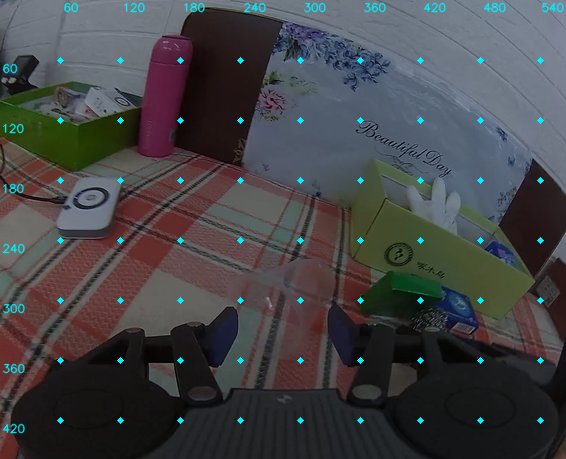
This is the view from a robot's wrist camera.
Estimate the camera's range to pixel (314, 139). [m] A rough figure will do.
0.41
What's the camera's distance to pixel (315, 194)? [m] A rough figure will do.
0.46
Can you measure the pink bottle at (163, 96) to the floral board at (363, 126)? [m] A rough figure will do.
0.30
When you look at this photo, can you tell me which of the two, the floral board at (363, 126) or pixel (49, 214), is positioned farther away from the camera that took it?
floral board at (363, 126)
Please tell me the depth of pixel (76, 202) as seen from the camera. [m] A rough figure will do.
0.23
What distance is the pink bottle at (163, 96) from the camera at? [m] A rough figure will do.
0.35
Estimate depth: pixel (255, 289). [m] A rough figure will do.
0.24
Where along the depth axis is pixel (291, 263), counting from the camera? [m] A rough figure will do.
0.29
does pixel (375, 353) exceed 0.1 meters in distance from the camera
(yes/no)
No.
